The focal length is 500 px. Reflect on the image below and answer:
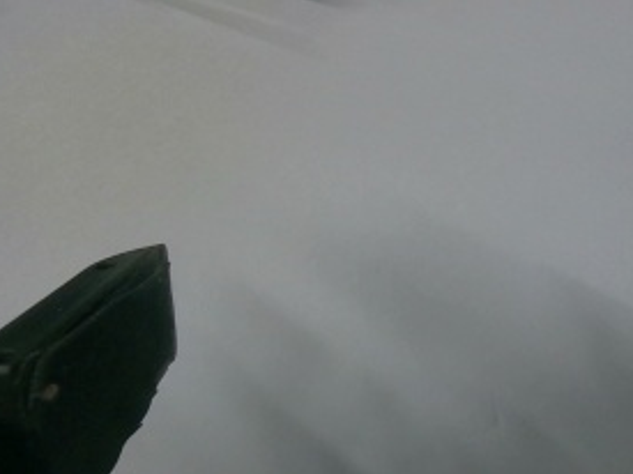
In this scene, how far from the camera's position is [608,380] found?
4.80 inches

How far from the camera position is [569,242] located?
148mm

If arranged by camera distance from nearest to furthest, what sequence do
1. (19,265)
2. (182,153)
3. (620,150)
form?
(620,150)
(19,265)
(182,153)

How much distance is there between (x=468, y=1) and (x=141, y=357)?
0.764ft

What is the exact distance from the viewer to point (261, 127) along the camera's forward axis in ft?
0.69

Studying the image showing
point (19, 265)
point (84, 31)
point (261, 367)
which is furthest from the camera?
point (84, 31)

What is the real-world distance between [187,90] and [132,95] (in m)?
0.03

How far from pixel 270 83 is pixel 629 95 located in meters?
0.15

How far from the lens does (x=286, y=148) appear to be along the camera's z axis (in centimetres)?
19.9

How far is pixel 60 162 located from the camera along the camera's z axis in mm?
219

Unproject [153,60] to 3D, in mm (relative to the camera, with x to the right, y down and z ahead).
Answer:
(-80, -87, 255)

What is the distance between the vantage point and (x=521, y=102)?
19.0cm

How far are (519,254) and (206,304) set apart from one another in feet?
0.32

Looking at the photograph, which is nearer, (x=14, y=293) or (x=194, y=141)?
(x=14, y=293)

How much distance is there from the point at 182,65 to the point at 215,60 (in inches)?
0.64

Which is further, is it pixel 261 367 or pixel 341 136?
pixel 341 136

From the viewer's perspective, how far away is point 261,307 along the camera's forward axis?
0.514 feet

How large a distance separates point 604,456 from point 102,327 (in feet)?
0.37

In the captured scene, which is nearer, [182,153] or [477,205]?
[477,205]

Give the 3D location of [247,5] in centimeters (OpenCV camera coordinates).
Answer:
(-3.7, -12.5, 27.4)

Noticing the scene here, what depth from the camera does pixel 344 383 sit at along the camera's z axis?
137mm

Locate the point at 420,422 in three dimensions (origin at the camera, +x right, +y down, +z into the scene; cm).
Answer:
(2.7, 4.7, 12.6)

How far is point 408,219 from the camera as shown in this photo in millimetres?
166
